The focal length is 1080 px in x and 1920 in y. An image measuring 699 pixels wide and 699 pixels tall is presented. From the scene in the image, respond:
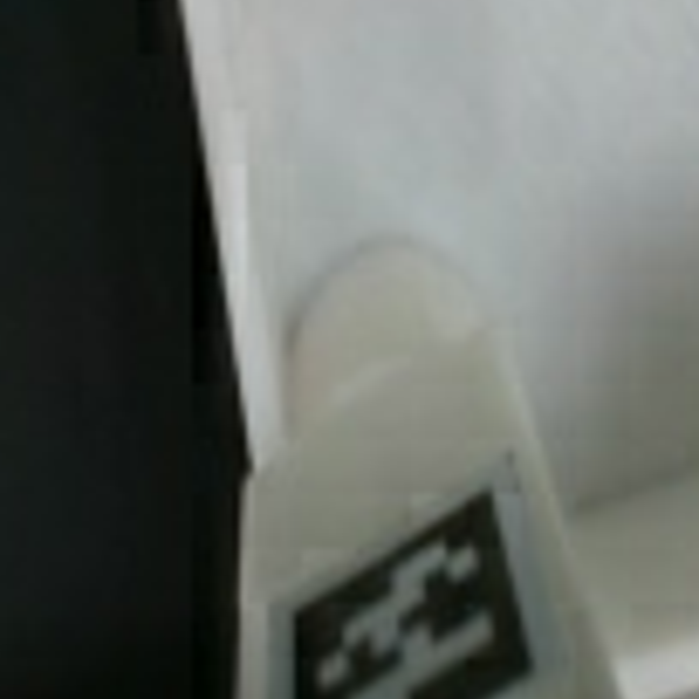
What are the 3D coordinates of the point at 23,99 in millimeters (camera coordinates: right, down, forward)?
(-42, -18, 143)

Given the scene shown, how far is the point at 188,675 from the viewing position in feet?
0.53

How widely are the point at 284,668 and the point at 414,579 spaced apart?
13 mm

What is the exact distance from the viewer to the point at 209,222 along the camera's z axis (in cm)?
14.8

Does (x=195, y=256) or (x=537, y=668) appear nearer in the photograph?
(x=537, y=668)

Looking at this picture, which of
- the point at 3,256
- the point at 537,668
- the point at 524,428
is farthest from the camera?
the point at 3,256

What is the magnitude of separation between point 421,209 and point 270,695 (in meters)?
0.06

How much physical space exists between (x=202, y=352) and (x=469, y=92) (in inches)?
1.65

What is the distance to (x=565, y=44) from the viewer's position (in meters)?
0.14

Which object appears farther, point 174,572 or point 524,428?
point 174,572

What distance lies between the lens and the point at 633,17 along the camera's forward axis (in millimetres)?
144

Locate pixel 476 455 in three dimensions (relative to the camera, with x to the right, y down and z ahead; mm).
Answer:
(13, 6, 111)

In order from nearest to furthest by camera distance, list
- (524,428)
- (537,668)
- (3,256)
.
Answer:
(537,668) < (524,428) < (3,256)

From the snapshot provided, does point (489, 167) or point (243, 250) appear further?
point (489, 167)

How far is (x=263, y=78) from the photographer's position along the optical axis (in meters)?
0.14

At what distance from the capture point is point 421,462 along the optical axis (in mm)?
113

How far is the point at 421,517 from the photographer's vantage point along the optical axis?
0.11 m

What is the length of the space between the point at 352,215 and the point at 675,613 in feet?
0.17

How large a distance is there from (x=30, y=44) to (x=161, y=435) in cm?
3.4

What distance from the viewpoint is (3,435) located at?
0.15 metres

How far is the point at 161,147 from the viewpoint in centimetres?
14.6

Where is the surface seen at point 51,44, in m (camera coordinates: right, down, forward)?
(-0.038, -0.022, 0.142)
